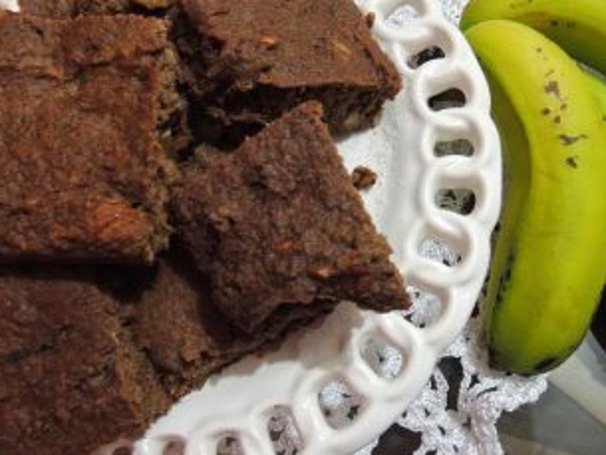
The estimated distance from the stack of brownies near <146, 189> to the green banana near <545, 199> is 14.5 centimetres.
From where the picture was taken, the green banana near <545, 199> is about 39.6 centimetres away.
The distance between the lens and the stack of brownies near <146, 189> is 36.8 centimetres.
